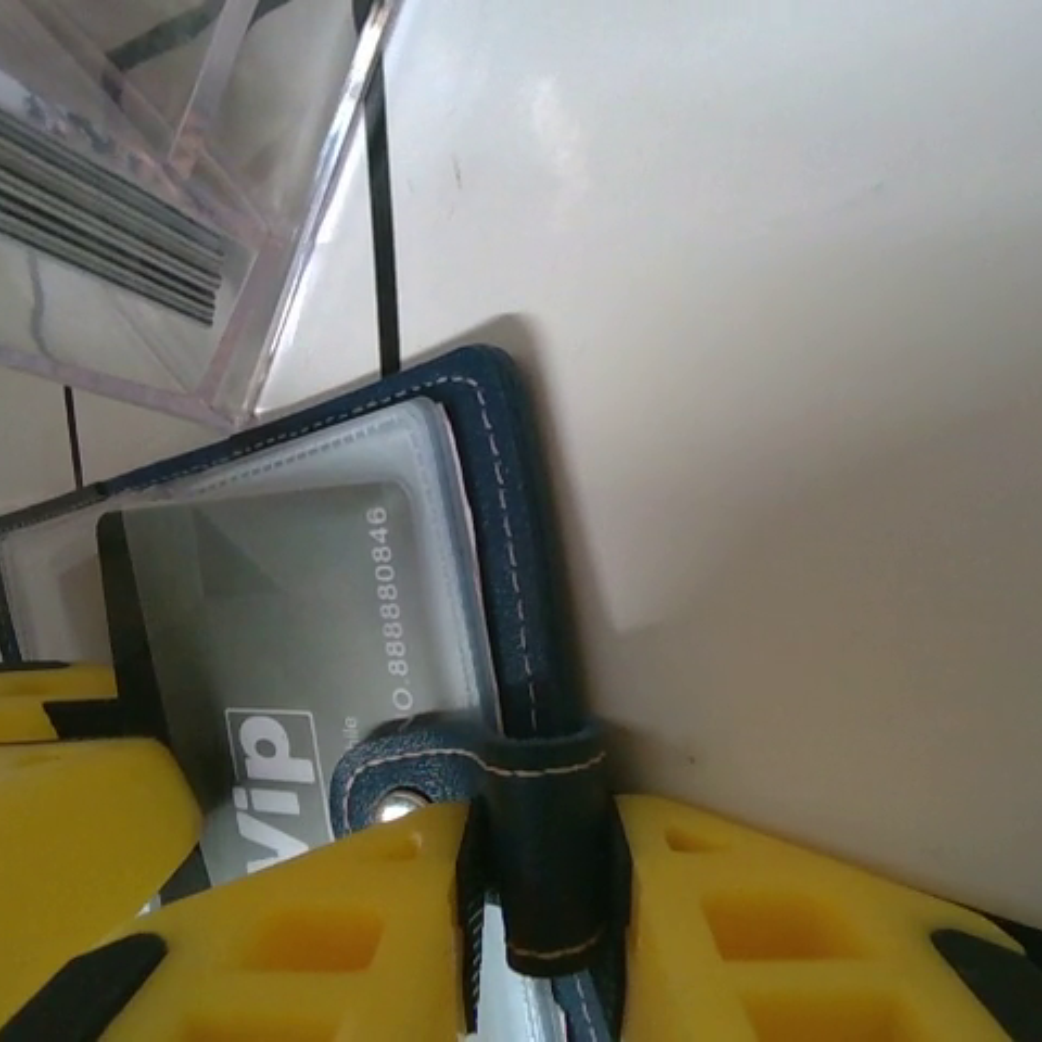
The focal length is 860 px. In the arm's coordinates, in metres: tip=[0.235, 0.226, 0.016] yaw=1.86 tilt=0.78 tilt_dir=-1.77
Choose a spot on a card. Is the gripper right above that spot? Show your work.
Card: at (265, 630)
Spot straight below the gripper: (543, 846)
Gap right in the image ~ -0.047 m
Gap up in the image ~ 0.018 m
Image right, in the arm's axes = (cos(yaw), sin(yaw)) = (cos(1.86), sin(1.86)) = (-0.285, 0.958)
Image up, in the arm's axes = (-sin(yaw), cos(yaw)) = (-0.958, -0.285)
Move = gap right * image right + gap up * image up = -0.047 * (-0.285, 0.958) + 0.018 * (-0.958, -0.285) = (-0.004, -0.050) m
New position = tip + move = (0.235, 0.226) + (-0.004, -0.050) = (0.231, 0.176) m
Distance to move = sqrt((-0.004)**2 + (-0.050)**2) = 0.050 m
Lined up (within 0.02 m)? 0.050 >= 0.02, so no
